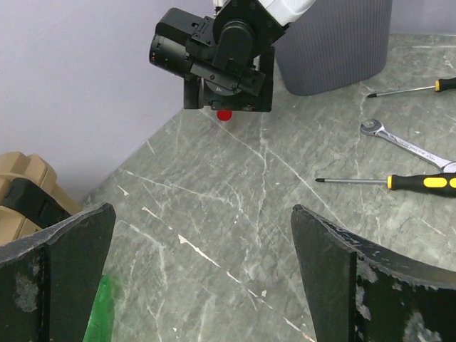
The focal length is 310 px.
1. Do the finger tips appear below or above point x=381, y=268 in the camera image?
Above.
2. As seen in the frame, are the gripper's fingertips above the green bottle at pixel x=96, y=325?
Yep.
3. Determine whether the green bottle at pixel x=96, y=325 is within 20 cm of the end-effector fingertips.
Nope.
